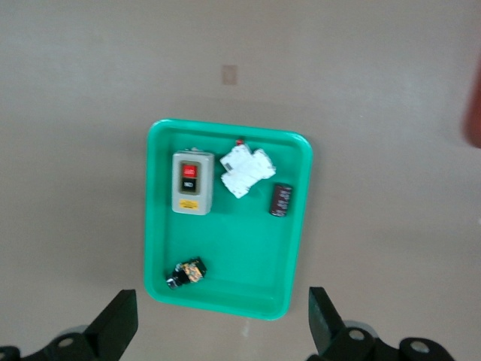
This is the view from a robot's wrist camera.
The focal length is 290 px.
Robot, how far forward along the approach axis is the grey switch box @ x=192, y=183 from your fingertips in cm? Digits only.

28.9

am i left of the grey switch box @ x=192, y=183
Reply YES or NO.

NO.

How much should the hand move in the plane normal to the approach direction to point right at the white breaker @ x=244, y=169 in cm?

1.3 to the right, 5.9 up

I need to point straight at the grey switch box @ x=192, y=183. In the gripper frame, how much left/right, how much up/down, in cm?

6.8 to the left, 3.7 up

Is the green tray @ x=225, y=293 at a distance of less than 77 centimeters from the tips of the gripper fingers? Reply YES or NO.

YES.

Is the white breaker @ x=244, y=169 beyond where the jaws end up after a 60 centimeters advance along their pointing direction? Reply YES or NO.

NO.

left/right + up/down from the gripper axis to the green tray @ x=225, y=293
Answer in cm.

2.3 to the left, 17.4 down

